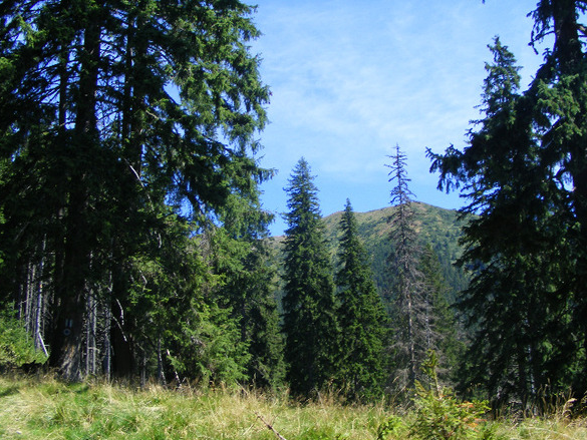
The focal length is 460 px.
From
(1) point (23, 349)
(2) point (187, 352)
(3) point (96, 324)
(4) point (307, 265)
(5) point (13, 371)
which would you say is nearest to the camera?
(5) point (13, 371)

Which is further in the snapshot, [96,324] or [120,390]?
[96,324]

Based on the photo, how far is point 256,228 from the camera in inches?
610

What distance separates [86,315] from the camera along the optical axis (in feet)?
32.0

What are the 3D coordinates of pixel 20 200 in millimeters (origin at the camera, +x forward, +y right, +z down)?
(8195, -4797, -336)

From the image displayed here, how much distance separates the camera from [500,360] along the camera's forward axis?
15326 millimetres

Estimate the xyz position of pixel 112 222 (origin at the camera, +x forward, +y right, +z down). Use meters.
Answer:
(8.59, -3.33, 0.04)

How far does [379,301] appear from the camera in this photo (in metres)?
33.4

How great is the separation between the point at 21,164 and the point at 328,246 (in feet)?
88.5

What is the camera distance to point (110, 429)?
220 inches

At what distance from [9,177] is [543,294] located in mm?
10894

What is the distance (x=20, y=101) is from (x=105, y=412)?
21.6 ft

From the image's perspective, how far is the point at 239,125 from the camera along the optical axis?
12185 mm

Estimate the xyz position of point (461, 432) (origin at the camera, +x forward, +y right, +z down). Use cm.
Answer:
(364, 131, 166)

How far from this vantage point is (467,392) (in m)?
16.7

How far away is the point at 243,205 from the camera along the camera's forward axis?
35.5 ft

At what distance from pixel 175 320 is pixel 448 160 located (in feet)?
21.0

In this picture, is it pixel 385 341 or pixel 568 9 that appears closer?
pixel 568 9

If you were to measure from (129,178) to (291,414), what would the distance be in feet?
17.7

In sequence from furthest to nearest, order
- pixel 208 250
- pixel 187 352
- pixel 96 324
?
pixel 96 324
pixel 208 250
pixel 187 352

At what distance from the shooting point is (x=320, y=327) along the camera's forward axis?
30.3 m

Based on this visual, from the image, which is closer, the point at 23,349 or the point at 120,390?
the point at 120,390

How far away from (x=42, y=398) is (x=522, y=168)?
8843mm
